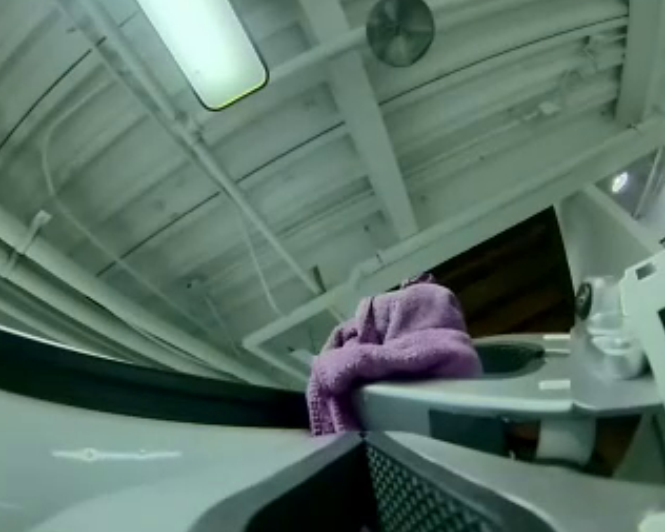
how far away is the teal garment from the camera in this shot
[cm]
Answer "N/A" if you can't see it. N/A
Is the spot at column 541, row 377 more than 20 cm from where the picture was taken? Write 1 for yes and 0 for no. 0
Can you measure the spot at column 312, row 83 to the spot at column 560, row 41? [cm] 121.6 cm
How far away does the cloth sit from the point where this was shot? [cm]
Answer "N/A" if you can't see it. 14.5 cm
